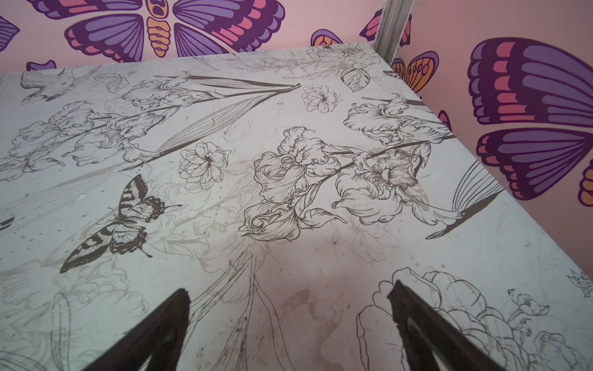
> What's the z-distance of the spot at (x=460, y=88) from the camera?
About 11.5 in.
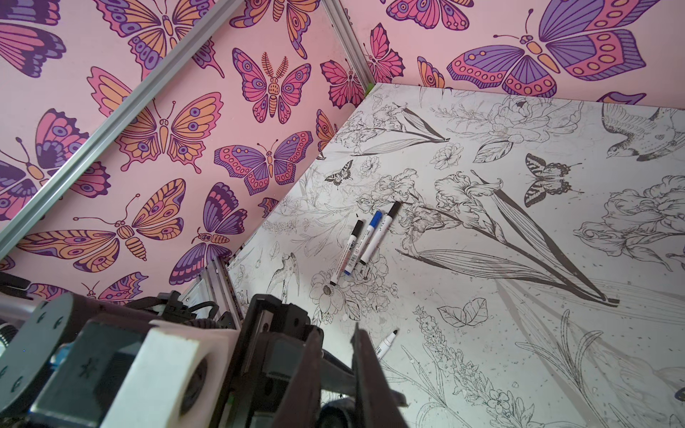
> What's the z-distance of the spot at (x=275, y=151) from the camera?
About 28.8 in.
